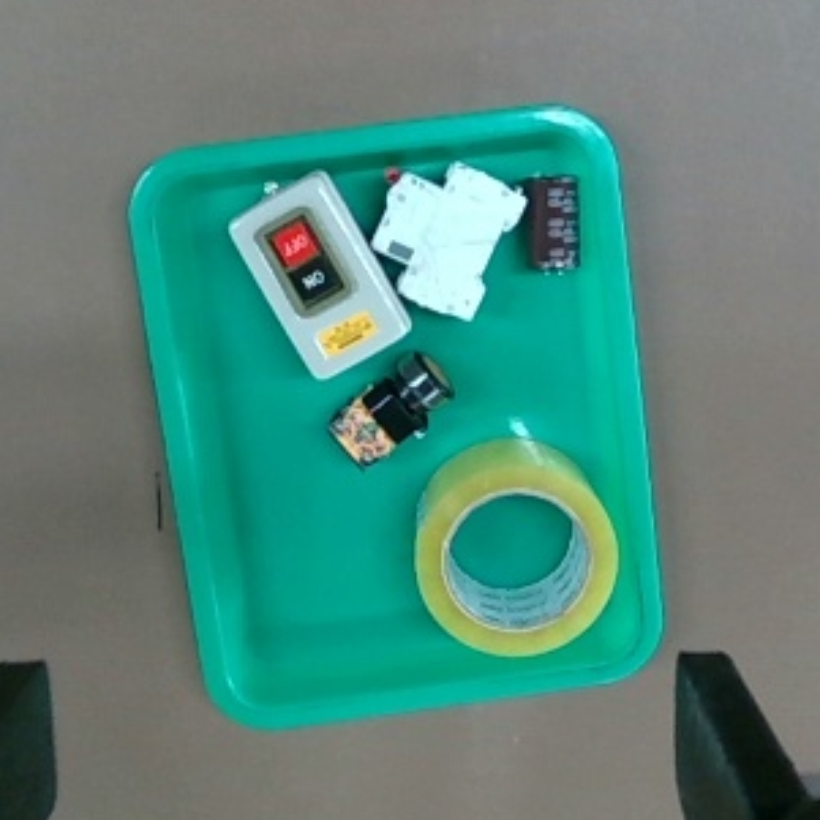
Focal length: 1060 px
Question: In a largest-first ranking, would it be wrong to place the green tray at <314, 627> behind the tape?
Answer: yes

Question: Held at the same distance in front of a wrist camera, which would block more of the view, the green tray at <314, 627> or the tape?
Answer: the green tray

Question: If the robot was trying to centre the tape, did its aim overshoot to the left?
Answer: yes

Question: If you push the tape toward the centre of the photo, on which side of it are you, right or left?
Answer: right

